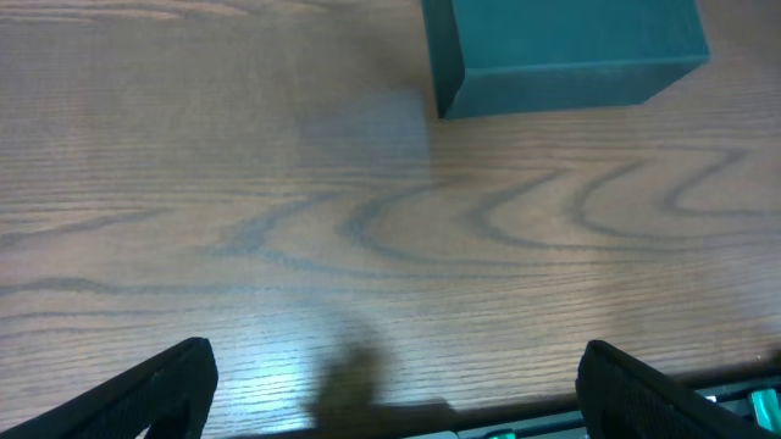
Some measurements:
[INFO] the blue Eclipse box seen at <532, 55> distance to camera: 0.292 m.
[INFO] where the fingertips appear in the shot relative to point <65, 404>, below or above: Above.
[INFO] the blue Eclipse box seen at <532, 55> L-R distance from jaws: 0.103 m right.
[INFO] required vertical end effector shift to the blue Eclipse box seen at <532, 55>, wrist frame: 0.053 m up.
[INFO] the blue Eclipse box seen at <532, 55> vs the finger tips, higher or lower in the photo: Higher.
